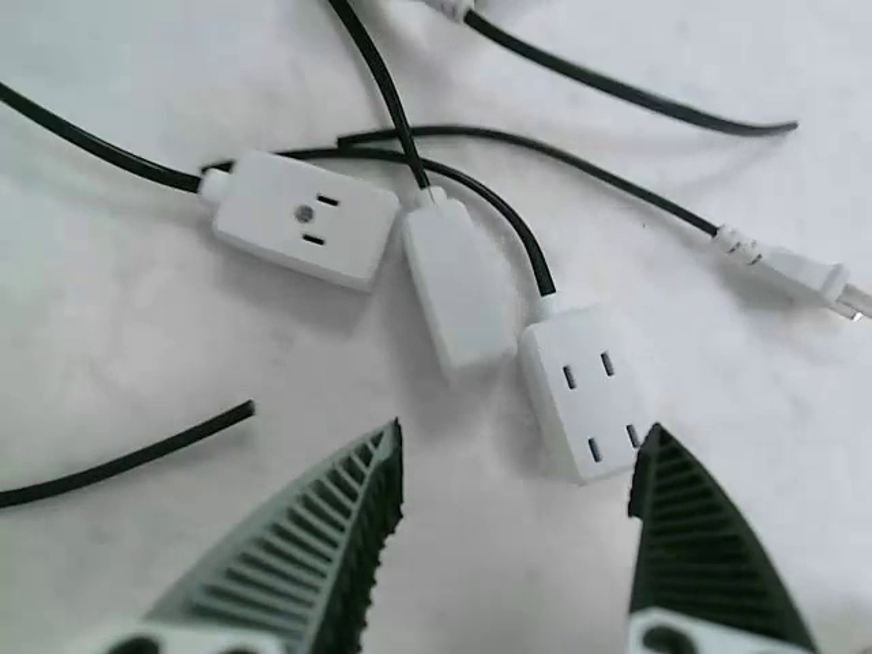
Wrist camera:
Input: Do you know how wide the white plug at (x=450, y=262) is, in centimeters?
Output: ~2.2 cm.
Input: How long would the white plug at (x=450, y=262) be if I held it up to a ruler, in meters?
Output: ~0.052 m.
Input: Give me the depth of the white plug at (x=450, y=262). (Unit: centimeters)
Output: ~16.9 cm.
